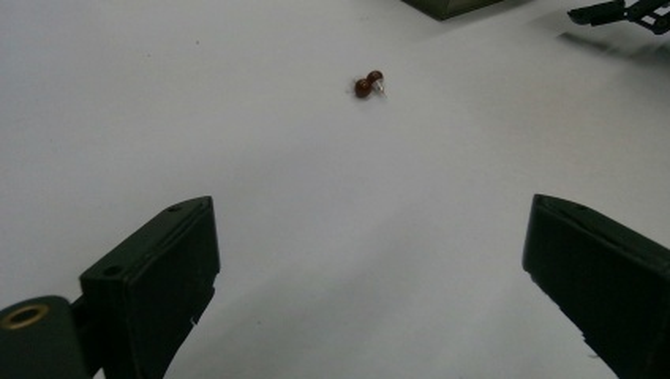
Estimate depth: pixel column 342, row 161. Answer in meters.
Answer: Depth: 0.179m.
Compute the depth of pixel column 348, row 117 in camera coordinates. Answer in meters.
Answer: Roughly 0.203m.
Could you estimate how far pixel column 220, row 52 is from the camera in meters?
Answer: 0.228m, roughly.
Camera-to-pixel column 514, row 123 range in meters?
Answer: Somewhere near 0.221m.
